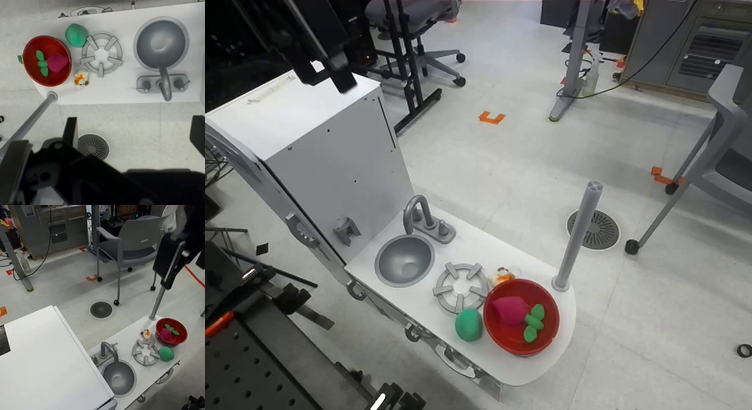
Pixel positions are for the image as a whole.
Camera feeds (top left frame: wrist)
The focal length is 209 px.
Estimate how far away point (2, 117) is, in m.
1.42
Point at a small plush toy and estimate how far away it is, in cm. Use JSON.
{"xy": [81, 77], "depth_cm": 69.9}
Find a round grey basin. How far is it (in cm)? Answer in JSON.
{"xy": [161, 42], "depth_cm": 63.8}
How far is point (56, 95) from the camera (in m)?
0.77
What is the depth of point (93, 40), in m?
0.65
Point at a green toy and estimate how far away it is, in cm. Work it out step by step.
Position in the image: (76, 35)
Edge pixels: (66, 30), (86, 40)
Apparent size = sqrt((86 - 66)^2 + (40 - 30)^2) = 22 px
Physical size: about 6.7 cm
Depth = focal length * physical size / apparent size = 209 * 6.7 / 22 = 63.6 cm
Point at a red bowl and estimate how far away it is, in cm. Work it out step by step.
Position in the image: (29, 69)
Edge pixels: (29, 40), (65, 81)
Apparent size = sqrt((65 - 29)^2 + (81 - 40)^2) = 55 px
Physical size: about 16.2 cm
Depth = focal length * physical size / apparent size = 209 * 16.2 / 55 = 61.6 cm
